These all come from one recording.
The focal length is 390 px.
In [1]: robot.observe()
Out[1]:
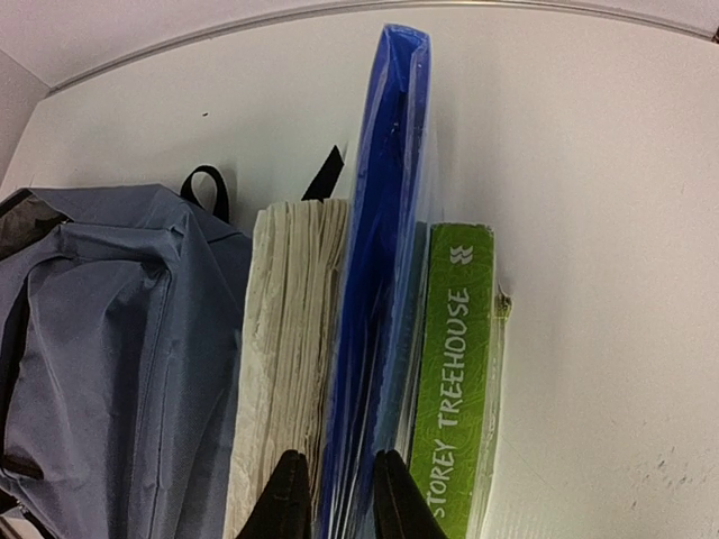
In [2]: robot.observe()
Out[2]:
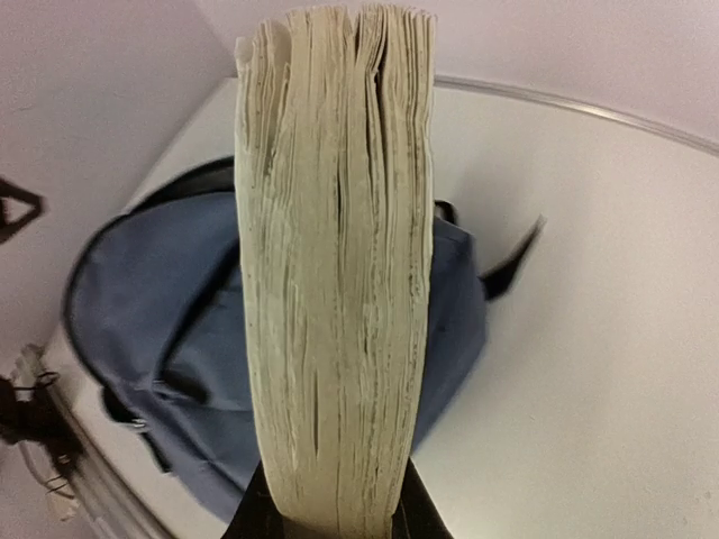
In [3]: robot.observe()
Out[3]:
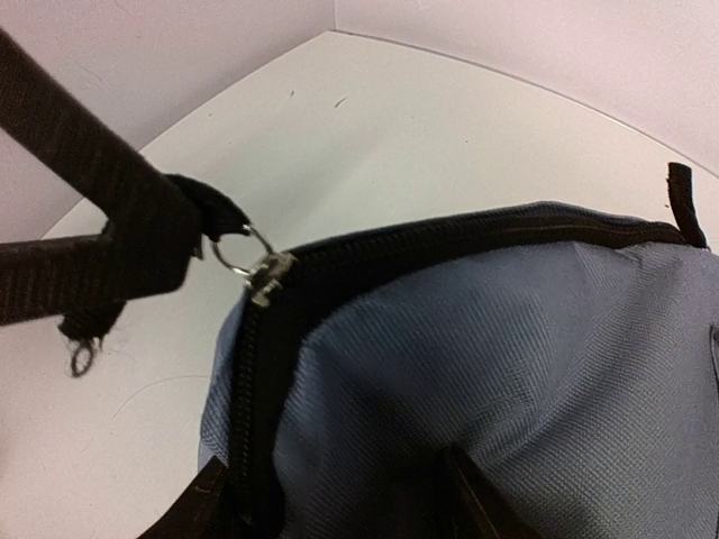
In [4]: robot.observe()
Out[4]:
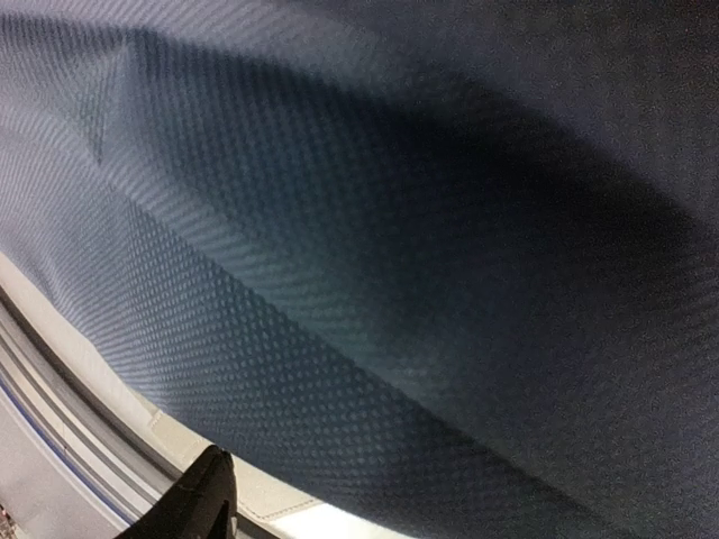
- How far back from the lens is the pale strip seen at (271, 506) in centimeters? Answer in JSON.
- {"answer_cm": 14.5}
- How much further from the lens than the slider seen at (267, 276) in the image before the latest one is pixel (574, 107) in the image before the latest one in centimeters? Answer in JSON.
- {"answer_cm": 32.0}
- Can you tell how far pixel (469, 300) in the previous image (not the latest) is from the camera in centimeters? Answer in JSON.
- {"answer_cm": 10.3}
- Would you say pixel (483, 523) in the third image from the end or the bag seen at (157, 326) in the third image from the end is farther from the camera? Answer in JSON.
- {"answer": "bag seen at (157, 326) in the third image from the end"}
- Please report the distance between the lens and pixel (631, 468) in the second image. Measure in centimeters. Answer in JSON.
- {"answer_cm": 24.6}
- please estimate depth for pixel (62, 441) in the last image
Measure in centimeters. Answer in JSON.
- {"answer_cm": 18.0}
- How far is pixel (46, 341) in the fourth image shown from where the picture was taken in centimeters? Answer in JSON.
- {"answer_cm": 16.8}
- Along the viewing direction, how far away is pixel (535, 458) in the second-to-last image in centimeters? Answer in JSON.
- {"answer_cm": 9.3}
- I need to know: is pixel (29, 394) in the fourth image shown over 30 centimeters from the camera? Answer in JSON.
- {"answer": false}
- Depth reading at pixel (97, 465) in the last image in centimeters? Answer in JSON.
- {"answer_cm": 17.2}
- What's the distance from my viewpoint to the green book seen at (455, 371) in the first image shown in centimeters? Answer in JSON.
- {"answer_cm": 12.0}
